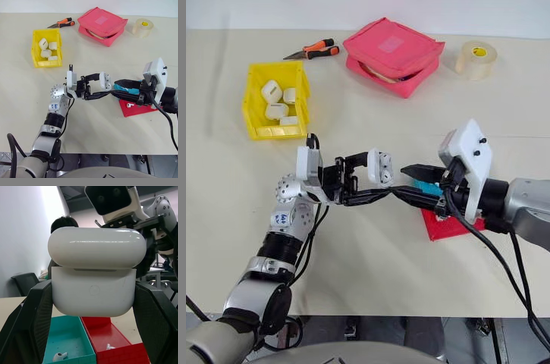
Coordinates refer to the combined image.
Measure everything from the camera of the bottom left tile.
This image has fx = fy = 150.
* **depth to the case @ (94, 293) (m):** 0.085
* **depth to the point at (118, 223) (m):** 0.181
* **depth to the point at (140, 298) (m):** 0.087
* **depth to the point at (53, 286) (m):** 0.091
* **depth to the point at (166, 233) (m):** 0.249
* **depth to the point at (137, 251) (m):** 0.076
